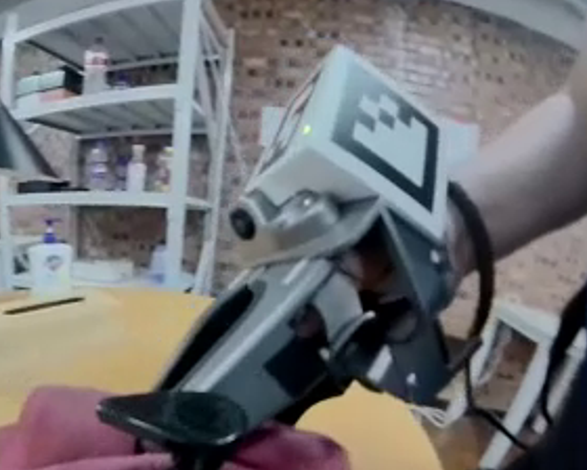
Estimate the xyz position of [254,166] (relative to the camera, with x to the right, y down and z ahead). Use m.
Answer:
(-0.185, -0.348, 1.670)

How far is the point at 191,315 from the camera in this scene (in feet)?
2.018

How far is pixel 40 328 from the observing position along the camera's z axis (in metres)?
0.290

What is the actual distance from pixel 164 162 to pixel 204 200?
292 mm

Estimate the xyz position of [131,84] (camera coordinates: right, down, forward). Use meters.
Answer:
(-0.824, -0.895, 1.634)

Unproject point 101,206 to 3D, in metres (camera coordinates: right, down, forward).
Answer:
(-1.103, -0.229, 1.690)

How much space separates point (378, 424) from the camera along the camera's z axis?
366 millimetres

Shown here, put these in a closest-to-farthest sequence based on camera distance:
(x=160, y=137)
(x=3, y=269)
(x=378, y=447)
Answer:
1. (x=378, y=447)
2. (x=3, y=269)
3. (x=160, y=137)

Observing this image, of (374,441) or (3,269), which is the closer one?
(374,441)

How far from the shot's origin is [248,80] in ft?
5.402

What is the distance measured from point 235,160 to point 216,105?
0.290 metres

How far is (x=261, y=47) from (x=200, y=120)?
0.551m

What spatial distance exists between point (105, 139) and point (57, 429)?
1.958 m

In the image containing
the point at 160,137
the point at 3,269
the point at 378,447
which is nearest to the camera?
the point at 378,447

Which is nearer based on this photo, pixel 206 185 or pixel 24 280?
pixel 24 280

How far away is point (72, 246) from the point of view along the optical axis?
1.665 metres

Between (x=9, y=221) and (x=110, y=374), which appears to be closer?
(x=110, y=374)

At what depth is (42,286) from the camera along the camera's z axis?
0.490 metres

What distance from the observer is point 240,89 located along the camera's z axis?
164.8 centimetres

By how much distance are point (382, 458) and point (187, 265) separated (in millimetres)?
1538

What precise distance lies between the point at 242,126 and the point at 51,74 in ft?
3.036

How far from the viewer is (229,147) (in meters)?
1.660

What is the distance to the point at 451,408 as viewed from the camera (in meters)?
1.798
